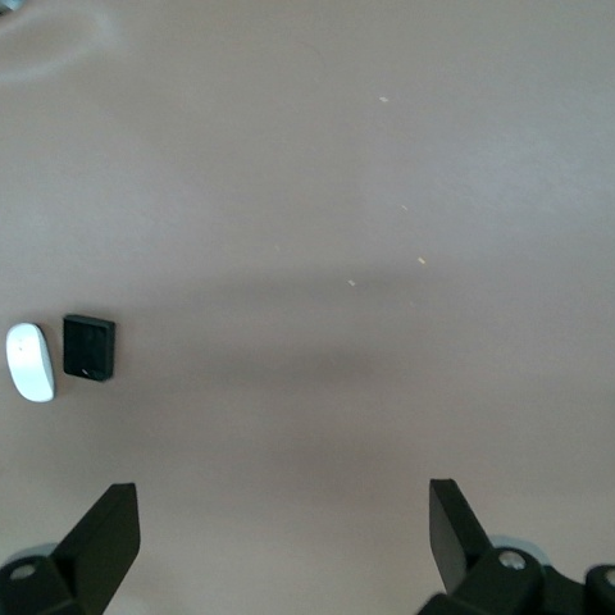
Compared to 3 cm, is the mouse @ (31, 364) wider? yes
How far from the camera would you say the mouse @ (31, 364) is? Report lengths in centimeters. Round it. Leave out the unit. 69
